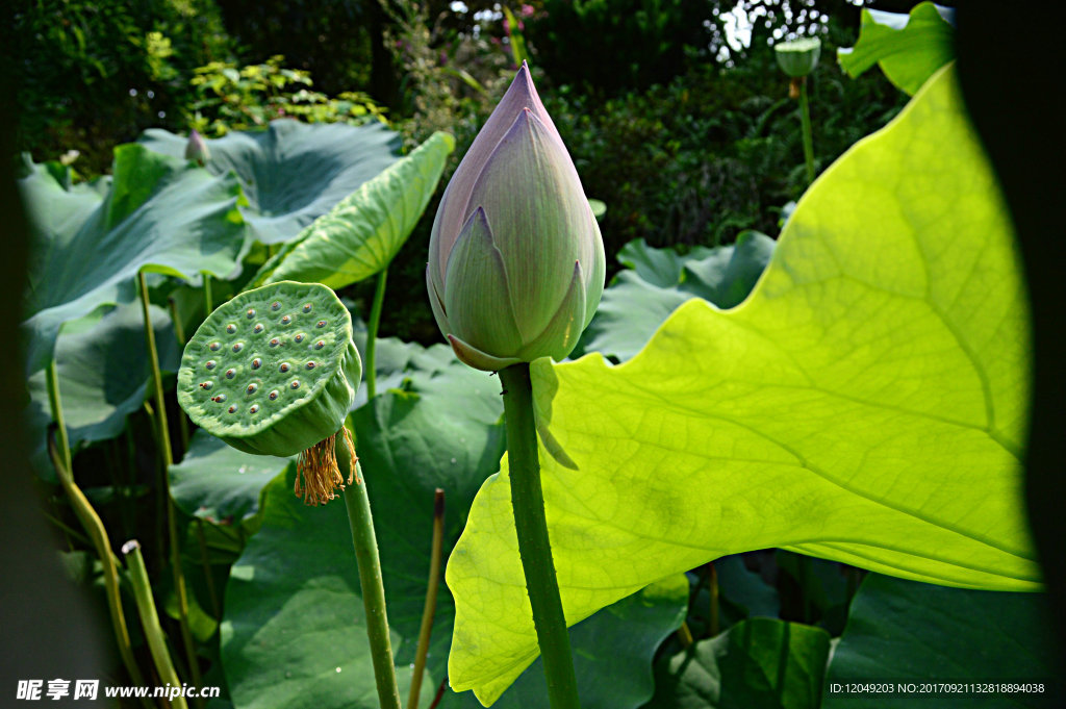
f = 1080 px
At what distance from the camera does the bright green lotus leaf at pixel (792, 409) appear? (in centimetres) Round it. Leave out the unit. 43
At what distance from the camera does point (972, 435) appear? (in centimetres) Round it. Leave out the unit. 42
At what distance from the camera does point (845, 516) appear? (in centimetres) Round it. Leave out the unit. 49
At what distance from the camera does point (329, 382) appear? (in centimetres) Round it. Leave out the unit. 51
